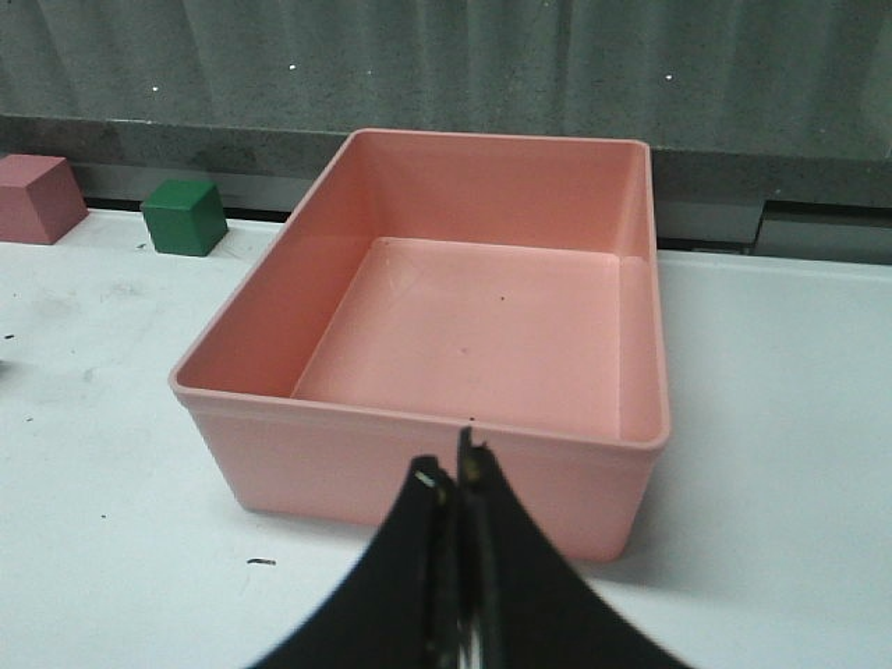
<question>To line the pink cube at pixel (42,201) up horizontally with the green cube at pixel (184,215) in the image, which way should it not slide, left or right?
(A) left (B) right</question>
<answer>(A)</answer>
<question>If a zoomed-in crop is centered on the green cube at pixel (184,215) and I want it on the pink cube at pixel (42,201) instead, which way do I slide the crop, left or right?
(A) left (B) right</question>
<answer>(A)</answer>
